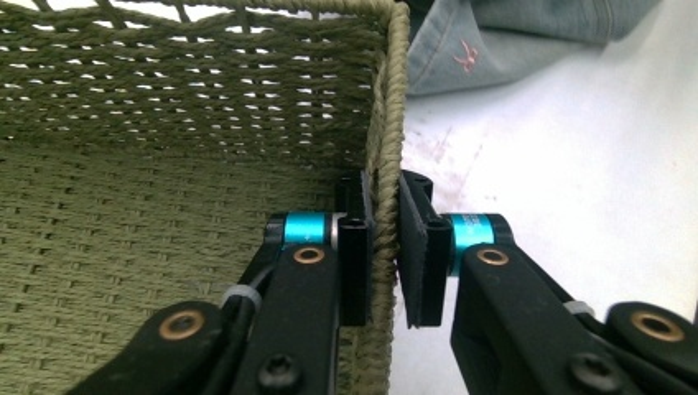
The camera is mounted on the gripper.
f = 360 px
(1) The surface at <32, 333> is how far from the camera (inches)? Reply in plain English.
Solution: The z-distance from the camera to the surface at <32, 333> is 7.4 inches.
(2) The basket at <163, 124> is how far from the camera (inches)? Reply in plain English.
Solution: The z-distance from the camera to the basket at <163, 124> is 7.7 inches.
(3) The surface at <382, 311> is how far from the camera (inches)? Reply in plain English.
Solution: The z-distance from the camera to the surface at <382, 311> is 3.5 inches.
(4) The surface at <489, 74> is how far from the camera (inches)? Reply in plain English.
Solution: The z-distance from the camera to the surface at <489, 74> is 9.3 inches.
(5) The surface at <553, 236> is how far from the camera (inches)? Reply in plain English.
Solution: The z-distance from the camera to the surface at <553, 236> is 8.4 inches.
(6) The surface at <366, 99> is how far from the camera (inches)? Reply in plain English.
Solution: The z-distance from the camera to the surface at <366, 99> is 6.3 inches.
